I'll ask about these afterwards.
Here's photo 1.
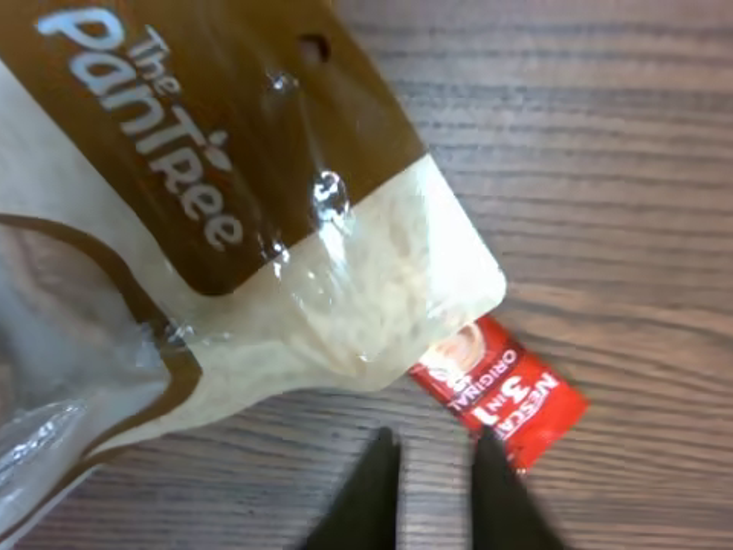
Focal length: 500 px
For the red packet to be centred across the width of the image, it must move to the left.
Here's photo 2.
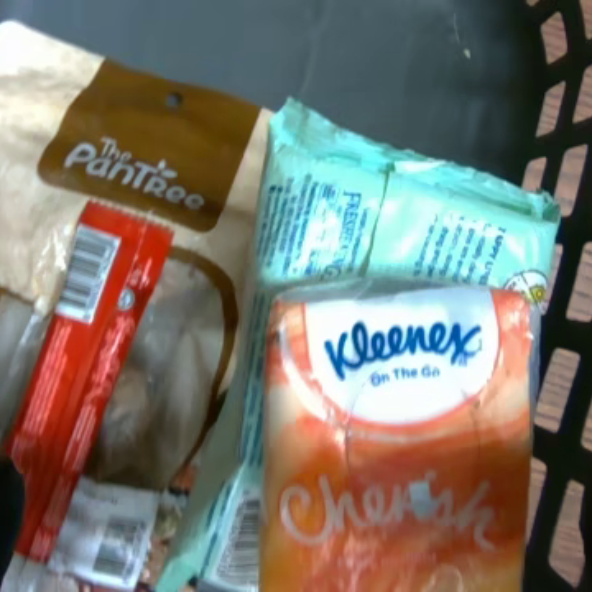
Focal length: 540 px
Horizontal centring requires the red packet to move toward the right.
